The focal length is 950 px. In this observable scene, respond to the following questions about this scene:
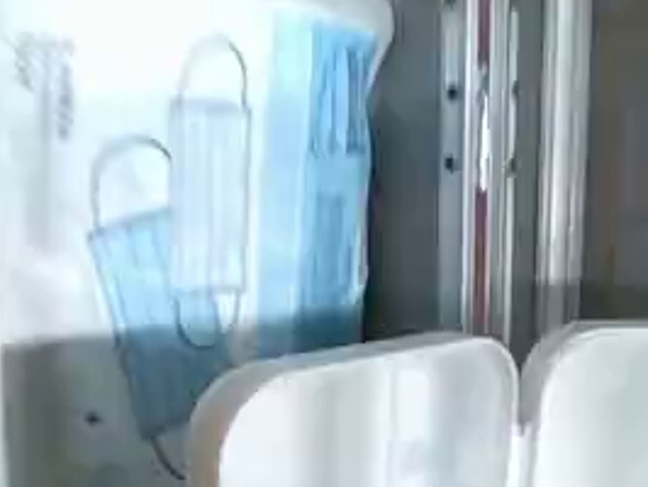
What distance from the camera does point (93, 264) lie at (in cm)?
21.9

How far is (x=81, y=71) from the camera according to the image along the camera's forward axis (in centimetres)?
21.3

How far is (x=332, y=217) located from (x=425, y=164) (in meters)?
0.04

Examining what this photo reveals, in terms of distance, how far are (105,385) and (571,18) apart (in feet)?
0.59

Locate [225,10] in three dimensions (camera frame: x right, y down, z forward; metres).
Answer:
(-0.024, -0.056, 0.239)

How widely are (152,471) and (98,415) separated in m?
0.02

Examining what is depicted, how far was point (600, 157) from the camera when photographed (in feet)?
0.98

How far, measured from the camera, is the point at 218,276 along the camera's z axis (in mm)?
244

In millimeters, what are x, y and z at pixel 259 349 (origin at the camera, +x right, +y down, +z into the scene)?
(-18, 29, 257)

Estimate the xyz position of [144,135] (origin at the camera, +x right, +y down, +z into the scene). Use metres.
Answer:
(-0.042, -0.025, 0.225)

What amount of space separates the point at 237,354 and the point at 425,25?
11.2 centimetres

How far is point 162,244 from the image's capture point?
0.760 ft

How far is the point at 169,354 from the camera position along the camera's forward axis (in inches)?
9.31

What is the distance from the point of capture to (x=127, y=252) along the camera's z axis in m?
0.23

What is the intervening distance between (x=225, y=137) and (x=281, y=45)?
3.0 cm

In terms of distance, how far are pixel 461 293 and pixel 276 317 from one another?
0.194ft

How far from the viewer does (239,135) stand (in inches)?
9.62

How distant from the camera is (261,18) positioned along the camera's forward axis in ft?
0.81
